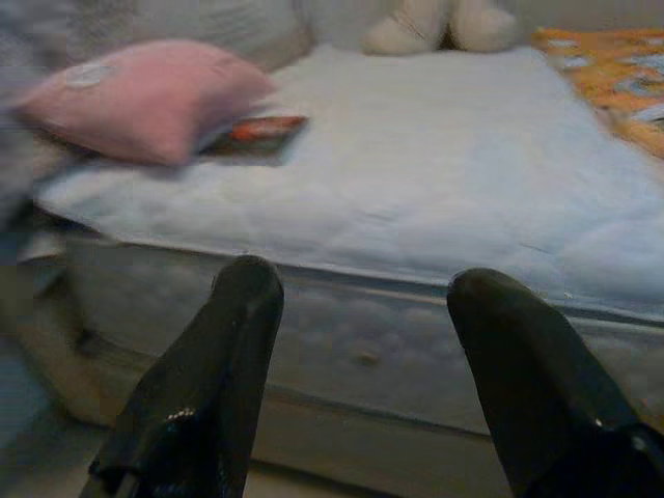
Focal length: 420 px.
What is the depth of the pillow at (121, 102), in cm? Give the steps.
Physical size ≈ 38.4 cm
Opposite edges: (20, 102), (257, 102)
Apparent size = 257 − 20 = 237 px
Depth = focal length × physical size ÷ apparent size = 420 × 38.4 ÷ 237 = 68.1 cm
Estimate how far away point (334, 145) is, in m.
0.672
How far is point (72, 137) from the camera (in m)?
0.632
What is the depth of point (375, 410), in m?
0.614
